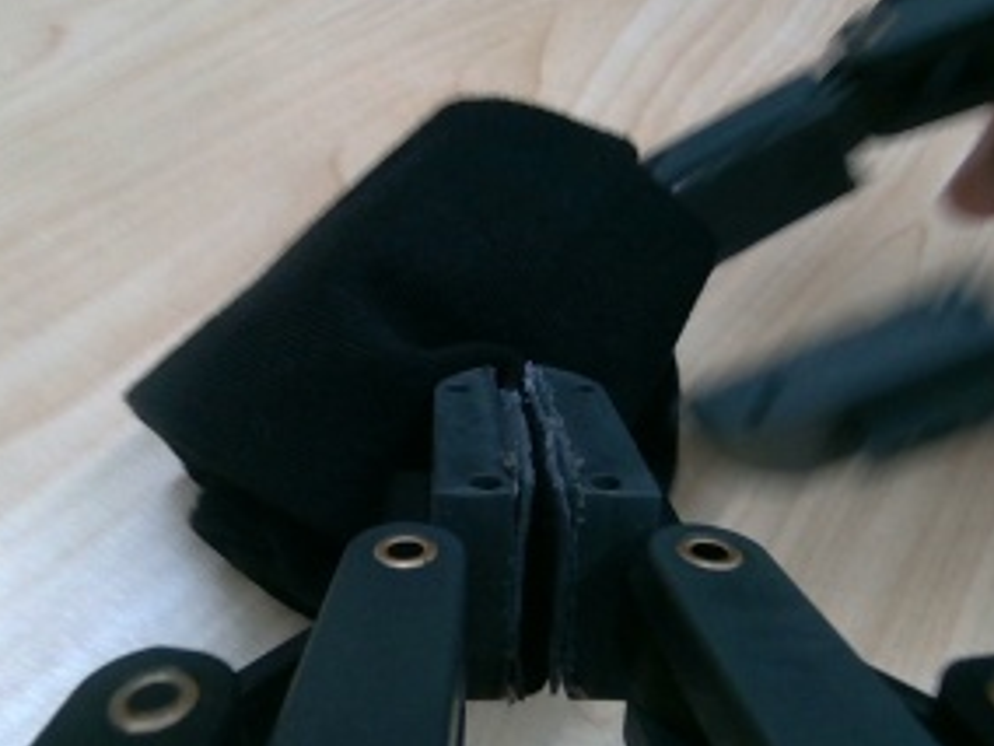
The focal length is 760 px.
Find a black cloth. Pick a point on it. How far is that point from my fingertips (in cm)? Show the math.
Where the fingertips would meet: pixel (502, 439), depth ≈ 11.4 cm
Black cloth: pixel (505, 253), depth ≈ 9.8 cm
Ahead = object depth − fingertip depth = 9.8 − 11.4 = -1.6 cm
Right of the fingertips ≈ -0.1 cm
Down from the fingertips ≈ -2.5 cm
Distance = √(ahead² + right² + down²) = √((-1.6)² + (-0.1)² + (-2.5)²) = 3.0 cm
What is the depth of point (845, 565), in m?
0.15
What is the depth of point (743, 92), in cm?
24.4
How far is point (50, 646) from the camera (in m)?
0.12
